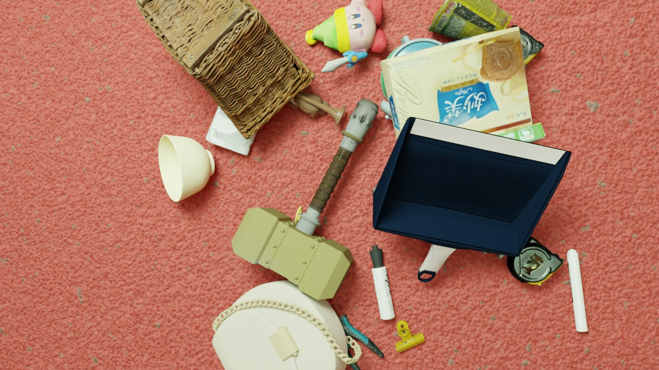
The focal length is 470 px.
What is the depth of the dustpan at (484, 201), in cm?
70.9
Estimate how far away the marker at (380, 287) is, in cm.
81.3
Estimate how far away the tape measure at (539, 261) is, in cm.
77.0
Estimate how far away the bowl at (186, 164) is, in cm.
84.3
